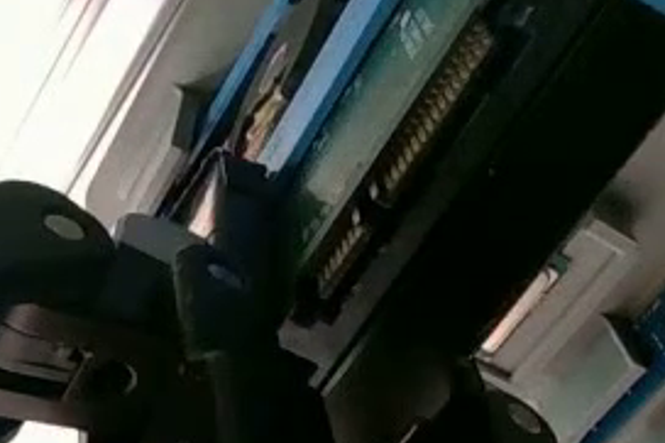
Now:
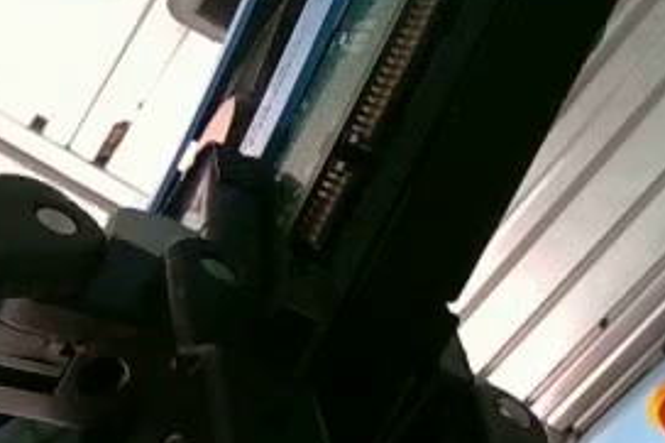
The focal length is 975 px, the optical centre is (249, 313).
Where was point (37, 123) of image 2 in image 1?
out of view
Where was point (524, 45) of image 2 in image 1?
moved
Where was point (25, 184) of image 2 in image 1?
on the gripper
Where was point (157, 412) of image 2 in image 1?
on the gripper
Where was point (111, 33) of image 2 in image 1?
out of view
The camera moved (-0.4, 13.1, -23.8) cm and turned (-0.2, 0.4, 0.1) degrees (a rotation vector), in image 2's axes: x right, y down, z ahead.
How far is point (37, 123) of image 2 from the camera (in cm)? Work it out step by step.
In image 1: out of view, so can't triangulate
Estimated depth ≈ 55.2 cm
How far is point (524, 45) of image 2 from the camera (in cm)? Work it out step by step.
In image 1: it moved, so can't triangulate
Estimated depth ≈ 11.1 cm
